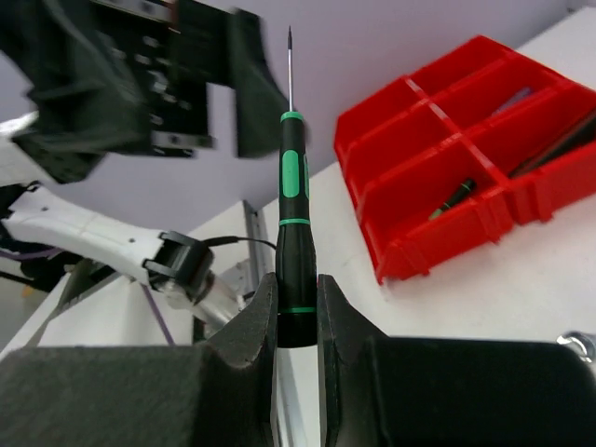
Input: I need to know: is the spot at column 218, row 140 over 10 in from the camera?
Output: Yes.
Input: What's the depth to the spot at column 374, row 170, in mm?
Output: Depth: 611 mm.
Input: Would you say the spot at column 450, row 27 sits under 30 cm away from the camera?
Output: No.
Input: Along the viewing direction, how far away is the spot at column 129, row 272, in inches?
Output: I'd say 18.7 in.
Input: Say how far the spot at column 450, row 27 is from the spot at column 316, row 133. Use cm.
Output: Roughly 30.6 cm.
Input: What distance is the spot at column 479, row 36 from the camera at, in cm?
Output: Close to 61.4 cm.
